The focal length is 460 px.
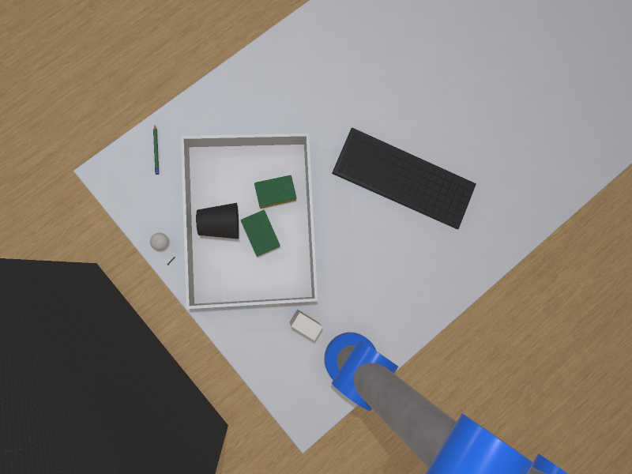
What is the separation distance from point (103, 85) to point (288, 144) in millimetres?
1324

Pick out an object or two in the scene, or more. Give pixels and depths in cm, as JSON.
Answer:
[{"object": "box", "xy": [306, 325], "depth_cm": 104.5}, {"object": "sponge", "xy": [275, 191], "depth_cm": 111.3}, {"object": "ball", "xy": [159, 241], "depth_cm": 107.4}]

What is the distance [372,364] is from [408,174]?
20.04 inches

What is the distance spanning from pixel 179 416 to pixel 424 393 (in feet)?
3.583

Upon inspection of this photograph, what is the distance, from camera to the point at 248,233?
1106 mm

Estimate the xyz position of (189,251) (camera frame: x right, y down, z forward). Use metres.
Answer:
(-0.297, 0.034, 1.071)

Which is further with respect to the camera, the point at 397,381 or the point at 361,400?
the point at 361,400

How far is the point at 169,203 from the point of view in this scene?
3.691 ft

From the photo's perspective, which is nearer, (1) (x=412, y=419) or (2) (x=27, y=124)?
(1) (x=412, y=419)

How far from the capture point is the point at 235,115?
3.800ft

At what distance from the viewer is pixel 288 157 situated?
116.1 cm

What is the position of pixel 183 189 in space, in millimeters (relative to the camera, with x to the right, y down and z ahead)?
(-306, -110, 1057)

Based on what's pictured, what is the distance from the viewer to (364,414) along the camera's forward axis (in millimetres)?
2051

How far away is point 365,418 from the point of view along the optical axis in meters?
2.050

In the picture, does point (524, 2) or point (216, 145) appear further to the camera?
point (524, 2)

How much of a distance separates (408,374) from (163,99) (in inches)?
65.73

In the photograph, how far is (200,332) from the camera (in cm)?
200.6

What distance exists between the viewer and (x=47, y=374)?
3.533 ft
